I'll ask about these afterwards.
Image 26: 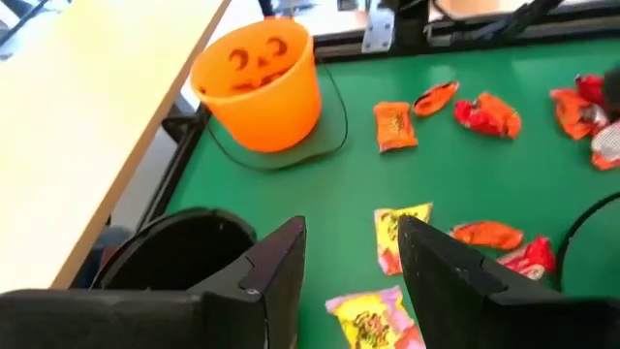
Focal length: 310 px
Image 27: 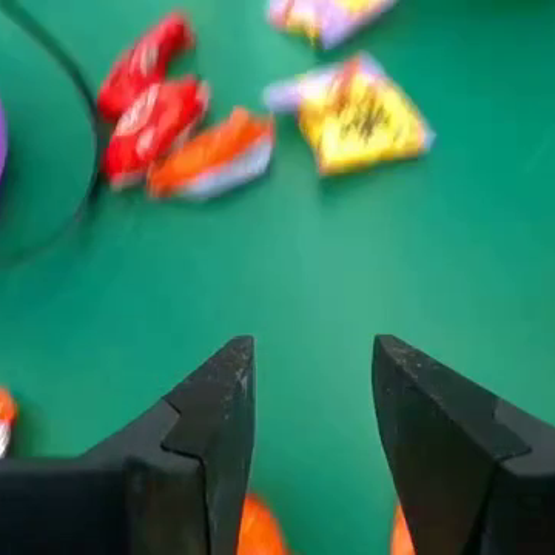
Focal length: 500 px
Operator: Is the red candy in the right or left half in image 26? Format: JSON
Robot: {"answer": "right"}
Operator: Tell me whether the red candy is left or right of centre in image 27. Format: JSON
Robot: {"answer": "left"}
